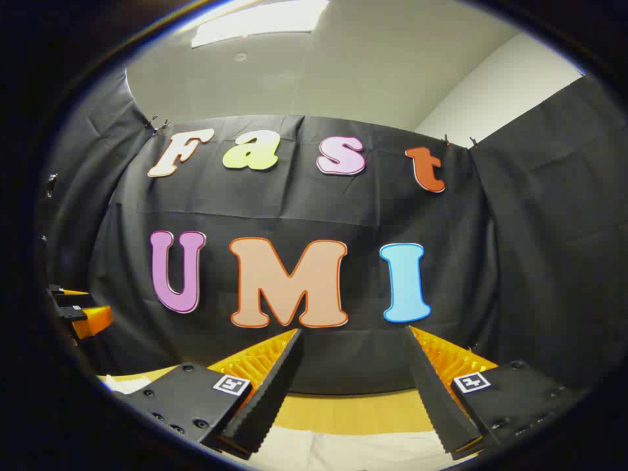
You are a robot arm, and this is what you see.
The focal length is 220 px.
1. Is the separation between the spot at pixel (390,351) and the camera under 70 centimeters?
yes
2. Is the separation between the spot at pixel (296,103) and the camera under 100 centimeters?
no
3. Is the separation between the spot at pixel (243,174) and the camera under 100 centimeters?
yes
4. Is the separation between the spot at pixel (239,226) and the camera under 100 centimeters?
yes
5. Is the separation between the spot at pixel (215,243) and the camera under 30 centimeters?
no
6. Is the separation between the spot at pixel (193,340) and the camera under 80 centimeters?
yes
